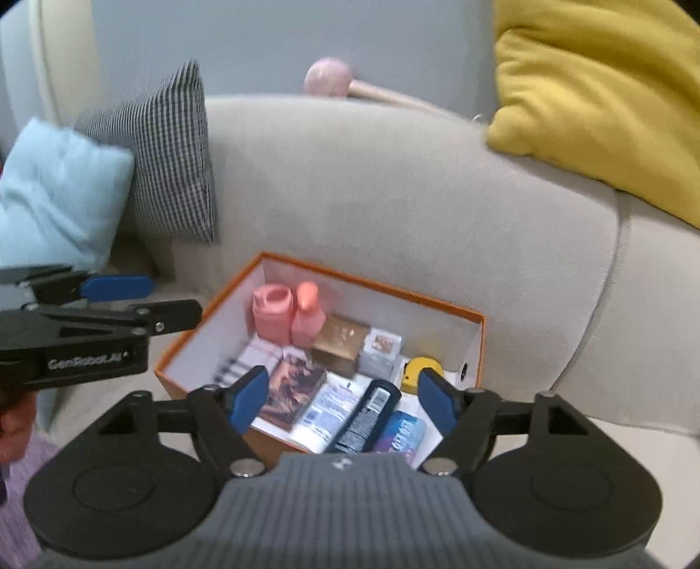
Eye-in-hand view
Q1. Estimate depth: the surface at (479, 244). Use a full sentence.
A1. The distance between the camera and the surface at (479, 244) comes out to 31.7 centimetres.

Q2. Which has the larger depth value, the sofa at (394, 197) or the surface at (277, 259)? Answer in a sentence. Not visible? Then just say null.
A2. Between the surface at (277, 259) and the sofa at (394, 197), the one that lies farther from the camera is the surface at (277, 259).

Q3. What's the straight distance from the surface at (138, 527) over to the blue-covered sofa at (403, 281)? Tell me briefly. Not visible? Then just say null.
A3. null

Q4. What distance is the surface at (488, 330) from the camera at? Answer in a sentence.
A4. Judging by eye, the surface at (488, 330) is 34.0 centimetres from the camera.

